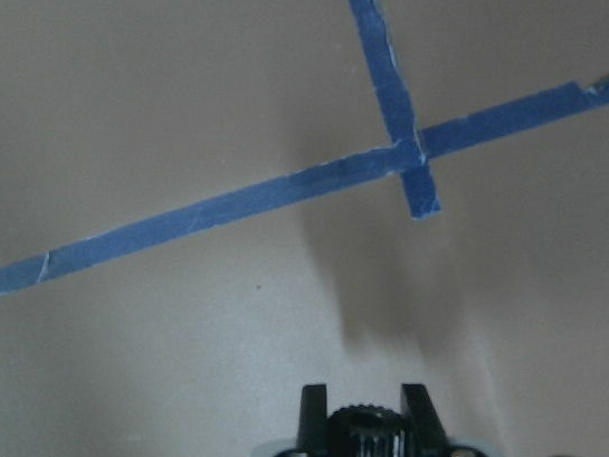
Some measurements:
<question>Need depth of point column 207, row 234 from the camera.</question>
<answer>around 18.4 centimetres</answer>
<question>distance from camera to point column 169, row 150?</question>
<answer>around 18.1 centimetres</answer>
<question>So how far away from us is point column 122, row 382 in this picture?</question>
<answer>around 20.0 centimetres</answer>
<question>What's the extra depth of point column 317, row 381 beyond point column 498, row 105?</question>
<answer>around 2.6 centimetres</answer>
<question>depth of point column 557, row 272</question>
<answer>around 16.7 centimetres</answer>
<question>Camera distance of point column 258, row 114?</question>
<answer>around 17.4 centimetres</answer>
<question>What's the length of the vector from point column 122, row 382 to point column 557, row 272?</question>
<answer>around 16.1 centimetres</answer>
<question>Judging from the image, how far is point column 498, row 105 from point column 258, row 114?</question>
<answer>around 7.7 centimetres</answer>
